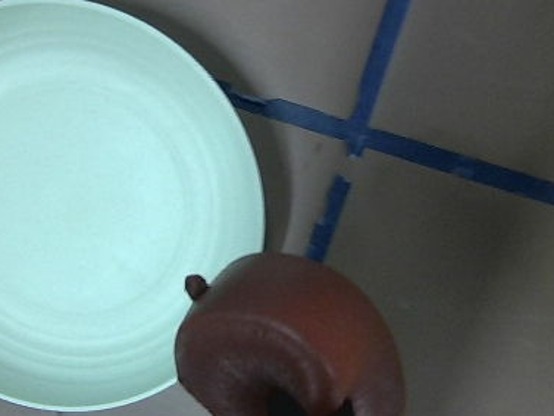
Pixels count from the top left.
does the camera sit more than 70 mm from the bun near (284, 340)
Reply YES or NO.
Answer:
YES.
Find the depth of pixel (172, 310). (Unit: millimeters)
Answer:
I'd say 342 mm.
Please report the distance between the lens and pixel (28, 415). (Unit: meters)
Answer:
Looks like 0.374 m.
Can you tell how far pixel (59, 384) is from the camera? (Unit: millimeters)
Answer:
It's about 348 mm away.
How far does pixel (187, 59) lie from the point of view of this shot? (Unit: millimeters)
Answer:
294 mm, roughly.
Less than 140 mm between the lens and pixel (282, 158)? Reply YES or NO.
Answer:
NO.
